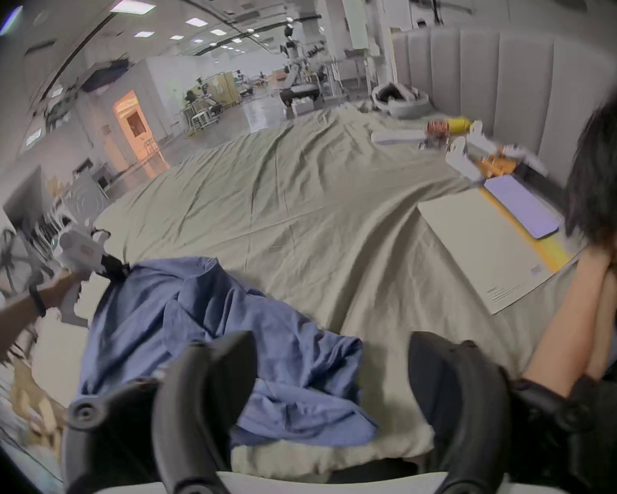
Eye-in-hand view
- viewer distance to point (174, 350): 250 millimeters
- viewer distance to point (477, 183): 324 millimeters
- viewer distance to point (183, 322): 260 millimeters
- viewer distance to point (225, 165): 693 millimeters
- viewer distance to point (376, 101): 675 millimeters
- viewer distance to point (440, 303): 220 millimeters
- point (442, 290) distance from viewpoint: 229 millimeters
